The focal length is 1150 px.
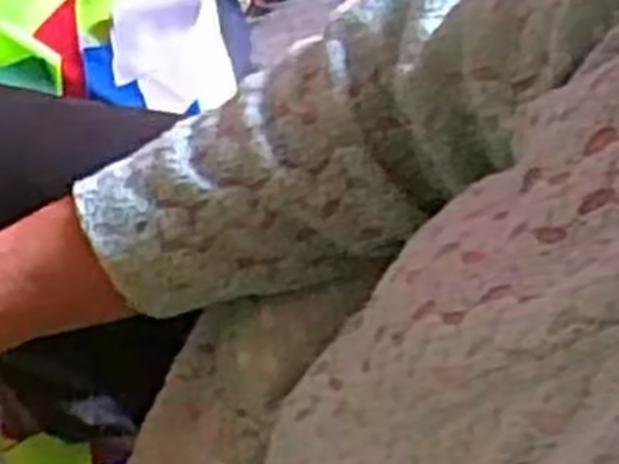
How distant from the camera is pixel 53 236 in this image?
1.448 ft

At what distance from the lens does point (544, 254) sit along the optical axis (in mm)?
306

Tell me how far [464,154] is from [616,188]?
13.7cm

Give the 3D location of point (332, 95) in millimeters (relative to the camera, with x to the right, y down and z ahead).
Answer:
(7, -51, 440)

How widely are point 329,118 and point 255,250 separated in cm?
6.1

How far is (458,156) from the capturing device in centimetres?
42.8

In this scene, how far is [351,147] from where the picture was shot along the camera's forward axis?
1.432 ft

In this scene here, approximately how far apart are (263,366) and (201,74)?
1.701 ft

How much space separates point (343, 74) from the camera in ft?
1.447

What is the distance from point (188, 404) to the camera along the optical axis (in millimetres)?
486

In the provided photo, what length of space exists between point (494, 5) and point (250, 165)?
106 millimetres

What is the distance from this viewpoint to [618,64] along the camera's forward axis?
1.003 feet

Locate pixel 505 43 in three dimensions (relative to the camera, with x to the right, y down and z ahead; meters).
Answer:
(0.062, -0.062, 0.393)

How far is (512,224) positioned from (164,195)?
0.162 metres

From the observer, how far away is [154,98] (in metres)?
0.948

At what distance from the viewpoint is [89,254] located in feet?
1.465

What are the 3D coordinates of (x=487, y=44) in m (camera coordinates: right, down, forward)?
(0.057, -0.062, 0.397)
